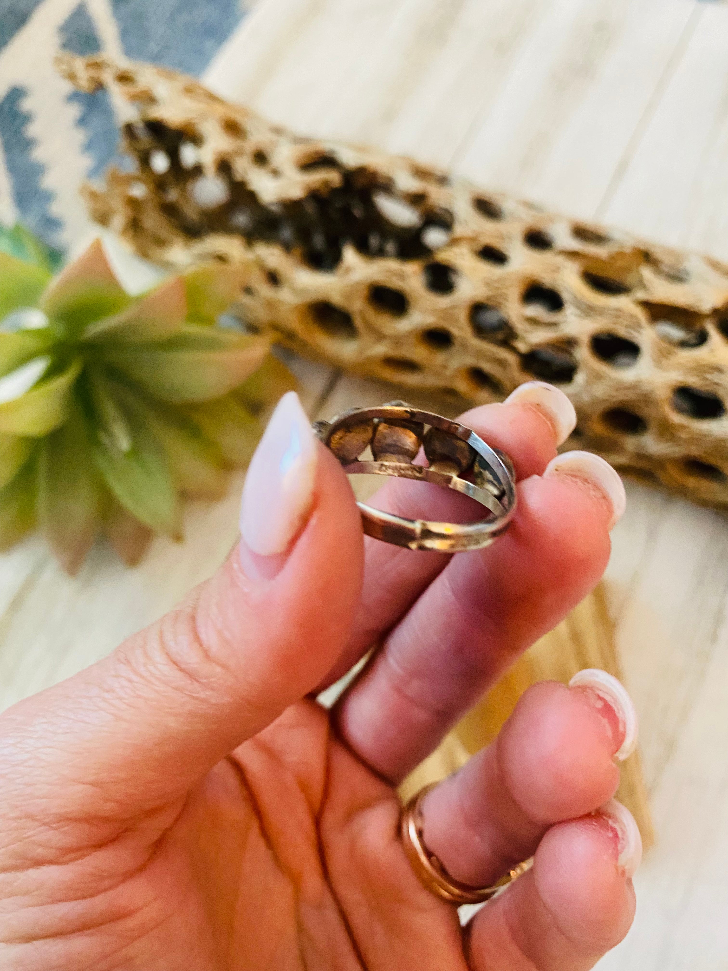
I'd like the distance from the camera to the silver ring at pixel 442,469.
11.0 centimeters
What's the depth to the spot at 204,510?
15.2 centimeters
Let me check the distance from the spot at 365,337 to the silver ring at pixel 442,469.
3.6 centimeters
